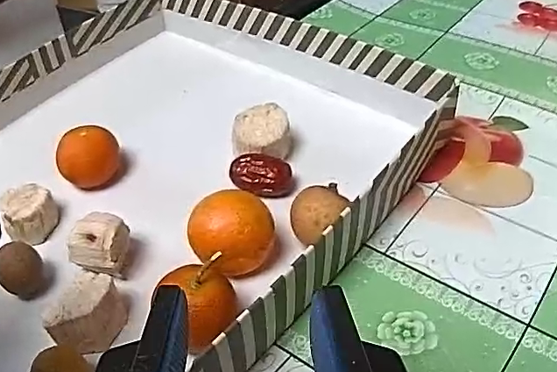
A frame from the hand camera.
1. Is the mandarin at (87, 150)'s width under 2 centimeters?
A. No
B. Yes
A. No
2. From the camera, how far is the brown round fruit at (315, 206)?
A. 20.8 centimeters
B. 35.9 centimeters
A. 20.8 centimeters
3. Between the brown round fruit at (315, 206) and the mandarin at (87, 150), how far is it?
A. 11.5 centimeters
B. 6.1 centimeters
A. 11.5 centimeters
